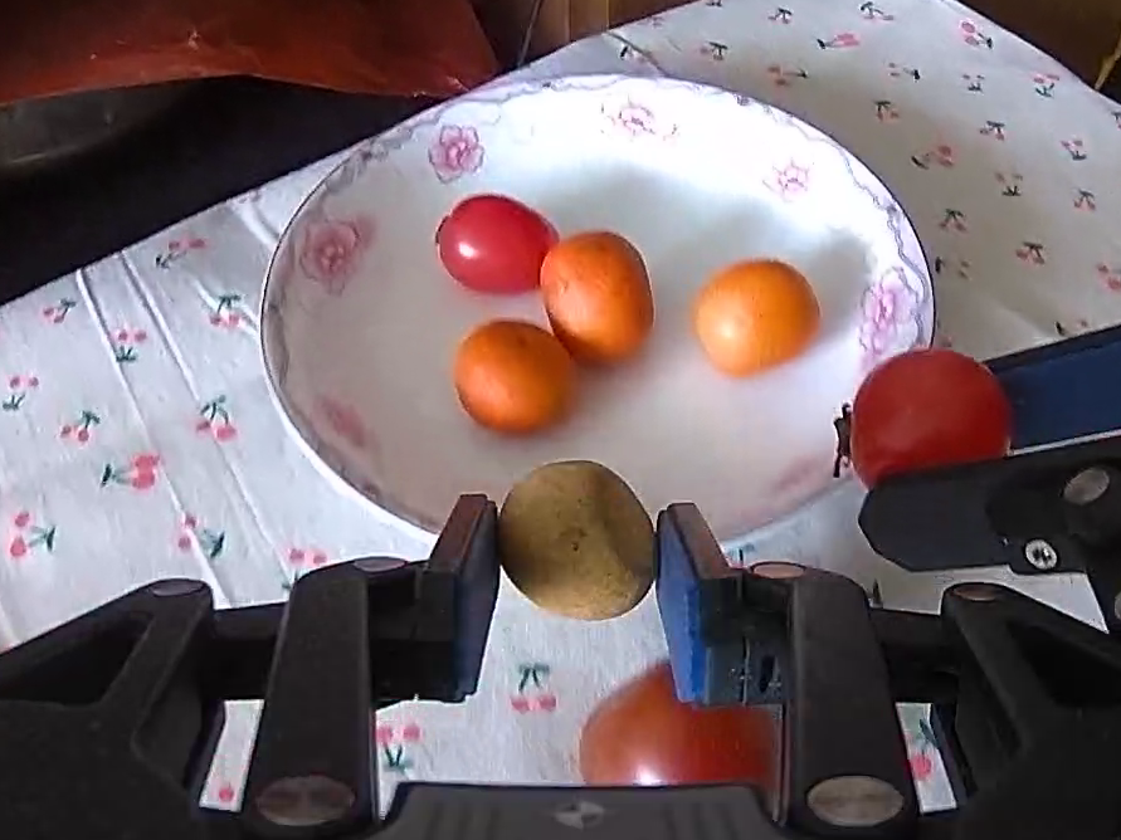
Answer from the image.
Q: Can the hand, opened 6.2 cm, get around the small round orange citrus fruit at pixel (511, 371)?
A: yes
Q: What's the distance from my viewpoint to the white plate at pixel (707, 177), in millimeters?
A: 310
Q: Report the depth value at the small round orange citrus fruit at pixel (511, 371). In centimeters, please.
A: 23.4
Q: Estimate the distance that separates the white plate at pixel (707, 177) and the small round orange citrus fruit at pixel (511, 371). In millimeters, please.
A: 114
